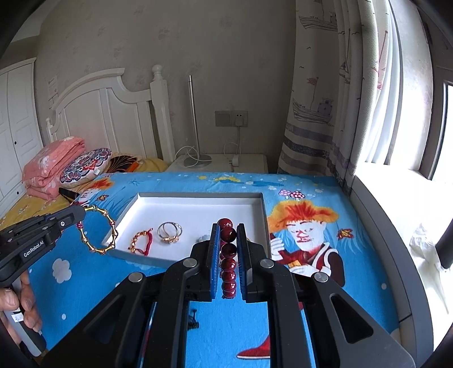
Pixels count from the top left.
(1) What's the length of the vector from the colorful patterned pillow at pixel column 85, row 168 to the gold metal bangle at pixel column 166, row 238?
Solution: 75.5 cm
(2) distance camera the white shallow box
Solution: 35.5 cm
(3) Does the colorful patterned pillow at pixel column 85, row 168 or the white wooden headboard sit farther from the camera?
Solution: the white wooden headboard
